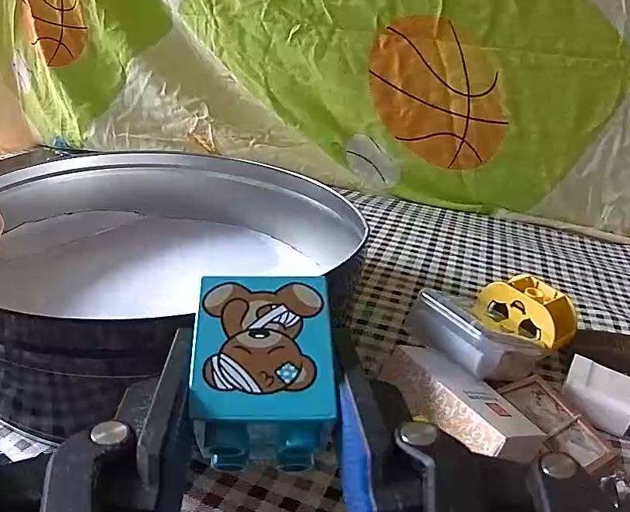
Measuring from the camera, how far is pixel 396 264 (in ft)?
1.28

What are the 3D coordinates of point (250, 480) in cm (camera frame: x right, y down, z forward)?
(-2.4, 9.3, 18.0)

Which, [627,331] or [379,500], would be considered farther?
[627,331]

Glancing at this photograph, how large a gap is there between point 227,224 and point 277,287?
29.6cm

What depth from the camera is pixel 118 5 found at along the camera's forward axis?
505mm

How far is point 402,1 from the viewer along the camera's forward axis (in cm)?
43.1

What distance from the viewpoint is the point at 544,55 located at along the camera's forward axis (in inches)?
16.51

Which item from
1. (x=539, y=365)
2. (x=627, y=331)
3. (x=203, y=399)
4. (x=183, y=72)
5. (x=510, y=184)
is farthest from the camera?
(x=183, y=72)

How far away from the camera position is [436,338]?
22.8 cm

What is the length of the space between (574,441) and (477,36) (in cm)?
39.3

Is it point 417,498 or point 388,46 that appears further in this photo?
point 388,46

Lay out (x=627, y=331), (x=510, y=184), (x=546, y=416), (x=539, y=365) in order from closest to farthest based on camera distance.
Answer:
(x=546, y=416)
(x=539, y=365)
(x=627, y=331)
(x=510, y=184)

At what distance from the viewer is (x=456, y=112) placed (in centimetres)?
46.7

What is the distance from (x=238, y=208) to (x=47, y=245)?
0.16 m

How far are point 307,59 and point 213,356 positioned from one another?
44.6 cm

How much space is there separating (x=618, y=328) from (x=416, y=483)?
0.32 m

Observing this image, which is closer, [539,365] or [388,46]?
[539,365]

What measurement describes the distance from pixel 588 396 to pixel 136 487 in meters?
0.23

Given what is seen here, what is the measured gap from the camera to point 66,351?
152mm

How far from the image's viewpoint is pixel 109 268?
0.32 meters

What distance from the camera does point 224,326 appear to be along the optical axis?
0.347 ft

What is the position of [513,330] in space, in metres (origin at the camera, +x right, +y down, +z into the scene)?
(0.120, 0.046, 0.267)

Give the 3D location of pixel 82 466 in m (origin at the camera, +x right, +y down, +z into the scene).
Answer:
(-0.037, 0.035, 0.065)
